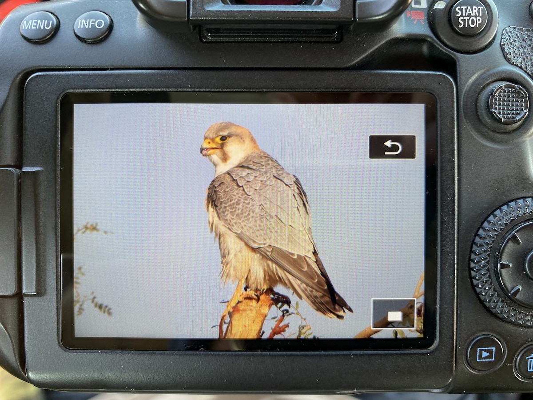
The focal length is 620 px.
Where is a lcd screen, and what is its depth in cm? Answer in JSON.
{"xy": [248, 220], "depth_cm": 11.2}
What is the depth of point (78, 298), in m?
0.11
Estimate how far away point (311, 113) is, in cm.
11.2
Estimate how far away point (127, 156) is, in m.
0.11
